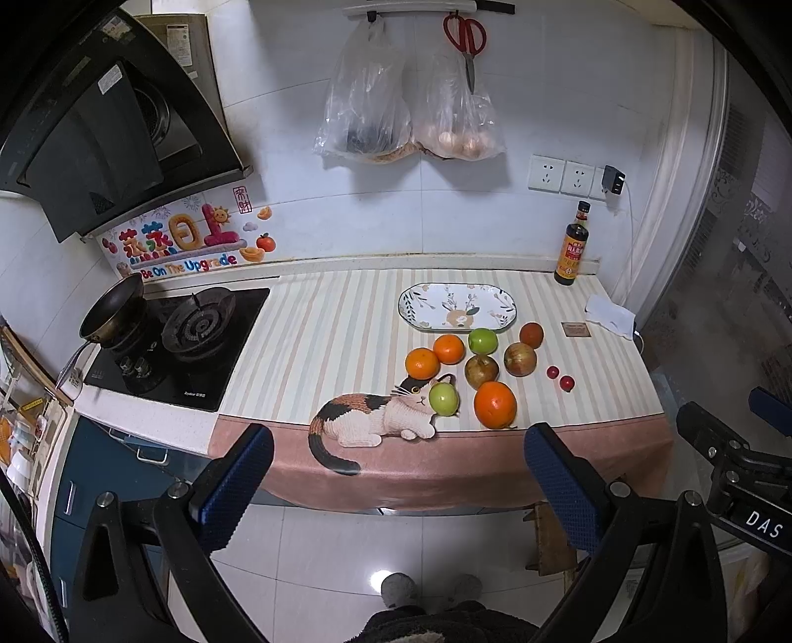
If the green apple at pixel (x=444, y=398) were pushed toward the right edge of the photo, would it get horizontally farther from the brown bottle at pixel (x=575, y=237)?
no
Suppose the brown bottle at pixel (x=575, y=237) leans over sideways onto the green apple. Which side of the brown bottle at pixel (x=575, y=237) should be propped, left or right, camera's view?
left
